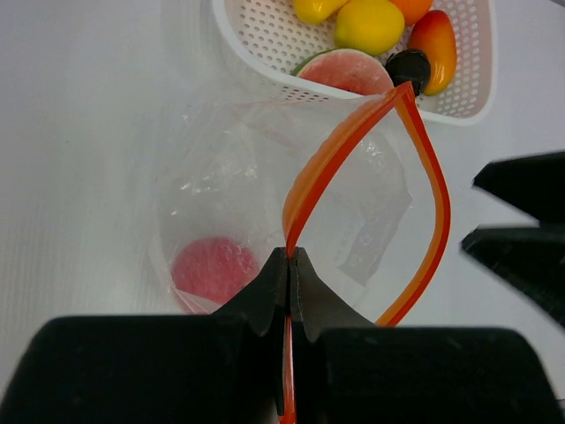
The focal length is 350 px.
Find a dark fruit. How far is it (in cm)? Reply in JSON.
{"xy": [408, 66], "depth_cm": 42.5}
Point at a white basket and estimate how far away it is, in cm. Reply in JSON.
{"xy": [266, 40], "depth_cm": 40.2}
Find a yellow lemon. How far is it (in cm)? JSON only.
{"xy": [370, 23], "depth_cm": 39.8}
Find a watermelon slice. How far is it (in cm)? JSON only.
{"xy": [346, 71], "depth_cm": 40.0}
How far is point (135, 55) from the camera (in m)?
0.350
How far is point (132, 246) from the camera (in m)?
0.331
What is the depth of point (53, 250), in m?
0.306
